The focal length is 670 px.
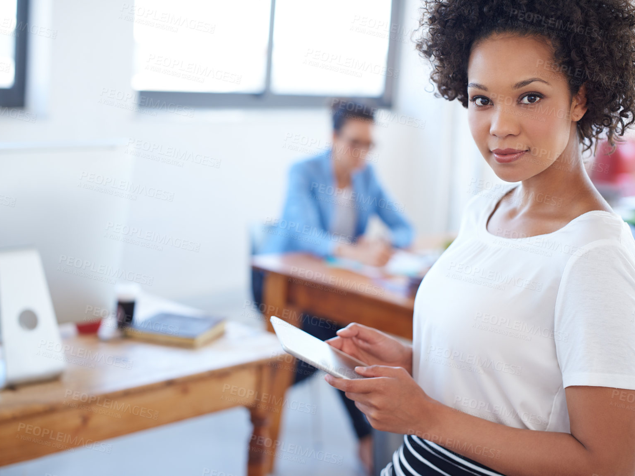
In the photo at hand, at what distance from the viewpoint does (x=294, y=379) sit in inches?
111

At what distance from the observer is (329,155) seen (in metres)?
3.18

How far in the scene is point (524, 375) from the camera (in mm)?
1021

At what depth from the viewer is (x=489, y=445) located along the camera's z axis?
0.99m

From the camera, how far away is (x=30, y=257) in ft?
4.96

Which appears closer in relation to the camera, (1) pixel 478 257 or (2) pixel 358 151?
(1) pixel 478 257

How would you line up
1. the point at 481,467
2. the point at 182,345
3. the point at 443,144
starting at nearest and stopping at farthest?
the point at 481,467, the point at 182,345, the point at 443,144

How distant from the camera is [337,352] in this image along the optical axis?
1178 millimetres

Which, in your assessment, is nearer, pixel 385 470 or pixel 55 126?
pixel 385 470

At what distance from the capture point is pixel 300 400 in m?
3.36

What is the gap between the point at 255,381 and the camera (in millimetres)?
1735

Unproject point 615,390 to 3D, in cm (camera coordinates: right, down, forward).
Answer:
(39, 20, 89)

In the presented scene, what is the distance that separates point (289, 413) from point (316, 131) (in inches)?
80.7

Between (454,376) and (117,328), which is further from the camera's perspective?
(117,328)

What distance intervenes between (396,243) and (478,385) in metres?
2.19

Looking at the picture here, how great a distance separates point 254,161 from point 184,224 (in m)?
0.62

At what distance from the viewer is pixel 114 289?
1.75m

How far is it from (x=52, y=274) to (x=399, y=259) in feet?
5.10

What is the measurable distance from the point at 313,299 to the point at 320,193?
0.71m

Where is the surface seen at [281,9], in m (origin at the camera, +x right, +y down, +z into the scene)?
(-0.23, -1.44, 4.25)

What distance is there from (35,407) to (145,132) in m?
2.42

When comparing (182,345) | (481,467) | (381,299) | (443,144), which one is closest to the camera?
(481,467)

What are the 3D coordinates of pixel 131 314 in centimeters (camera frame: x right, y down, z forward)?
(-52, 22, 189)
